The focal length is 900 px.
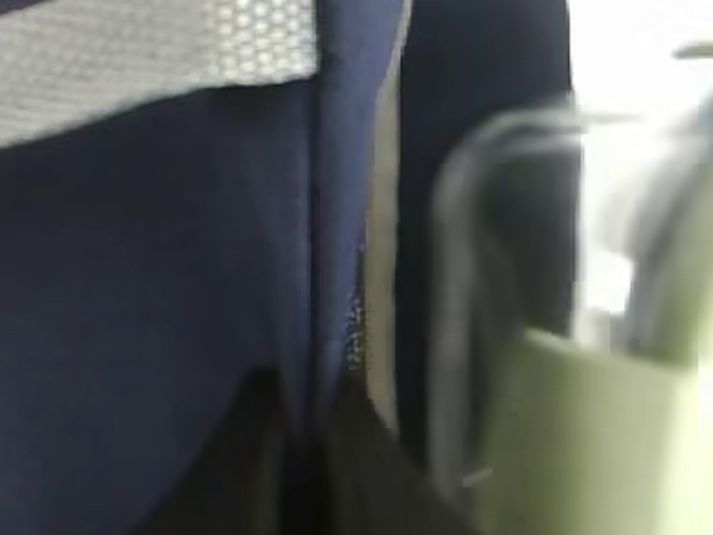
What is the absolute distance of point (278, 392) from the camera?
0.359 feet

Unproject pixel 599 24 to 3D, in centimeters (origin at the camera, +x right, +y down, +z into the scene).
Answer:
(14.0, -14.0, 52.9)

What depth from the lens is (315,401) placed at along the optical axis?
10.7 centimetres

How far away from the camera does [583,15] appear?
1.695 feet

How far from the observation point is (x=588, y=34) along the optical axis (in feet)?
1.710

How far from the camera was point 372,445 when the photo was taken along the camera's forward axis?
0.097 m

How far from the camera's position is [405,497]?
0.087m

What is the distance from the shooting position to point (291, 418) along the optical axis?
104mm

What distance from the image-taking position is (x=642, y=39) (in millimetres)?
563

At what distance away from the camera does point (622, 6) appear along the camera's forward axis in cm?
54.3

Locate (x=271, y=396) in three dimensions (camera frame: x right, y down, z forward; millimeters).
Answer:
(-10, 15, 108)
